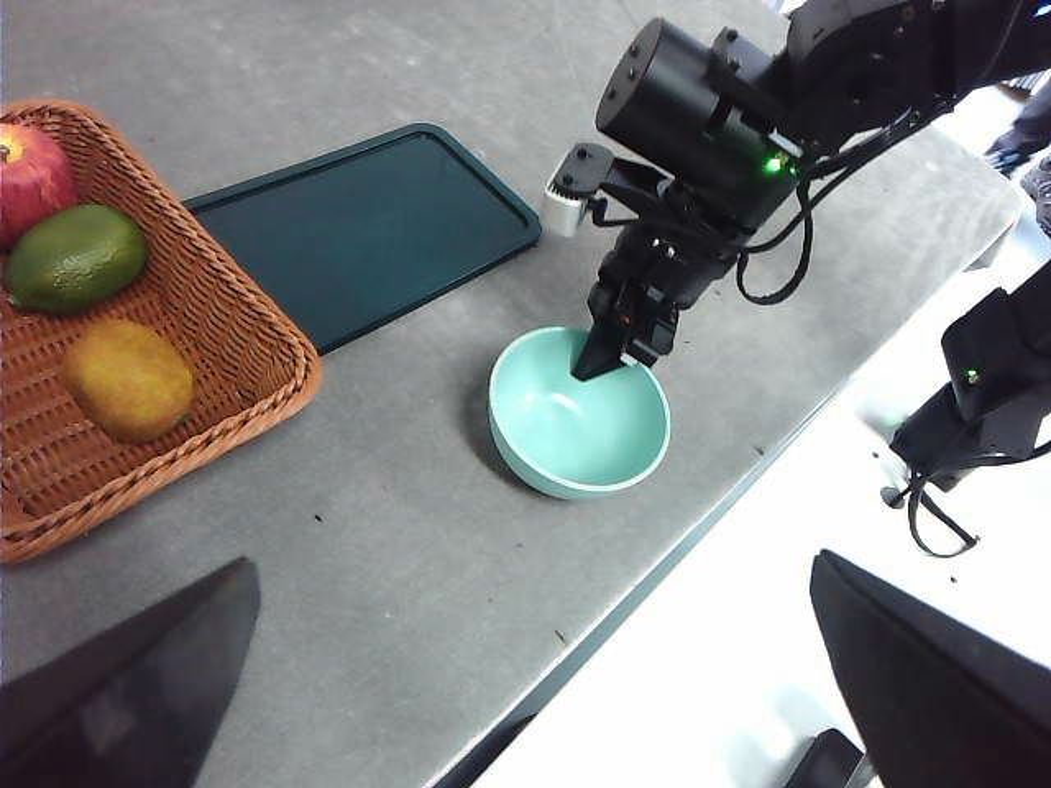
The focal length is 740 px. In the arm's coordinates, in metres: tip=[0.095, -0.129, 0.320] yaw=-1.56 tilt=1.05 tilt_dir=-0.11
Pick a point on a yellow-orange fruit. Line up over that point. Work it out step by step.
Yellow-orange fruit: at (130, 378)
Going straight down, the gripper lands: below the picture
Error right in the picture ≈ -0.174 m
Error up in the picture ≈ 0.207 m
Picture right, in the arm's axes = (cos(yaw), sin(yaw)) = (cos(-1.56), sin(-1.56)) = (0.011, -1.000)
Picture up, in the arm's axes = (-sin(yaw), cos(yaw)) = (1.000, 0.011)
Move = error right · picture right + error up · picture up = -0.174 · (0.011, -1.000) + 0.207 · (1.000, 0.011) = (0.205, 0.176) m
New position = tip + move = (0.095, -0.129) + (0.205, 0.176) = (0.300, 0.047) m
Length of the move = √(0.205² + 0.176²) = 0.270 m
Lined up to begin with (within 0.02 m)? 0.270 ≥ 0.02, so no
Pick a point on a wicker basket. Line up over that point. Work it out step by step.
Wicker basket: at (232, 329)
Going straight down, the gripper lands: below the picture
Error right in the picture ≈ -0.137 m
Error up in the picture ≈ 0.262 m
Picture right, in the arm's axes = (cos(yaw), sin(yaw)) = (cos(-1.56), sin(-1.56)) = (0.011, -1.000)
Picture up, in the arm's axes = (-sin(yaw), cos(yaw)) = (1.000, 0.011)
Move = error right · picture right + error up · picture up = -0.137 · (0.011, -1.000) + 0.262 · (1.000, 0.011) = (0.260, 0.140) m
New position = tip + move = (0.095, -0.129) + (0.260, 0.140) = (0.355, 0.011) m
Length of the move = √(0.260² + 0.140²) = 0.295 m
Lined up to begin with (within 0.02 m)? 0.295 ≥ 0.02, so no
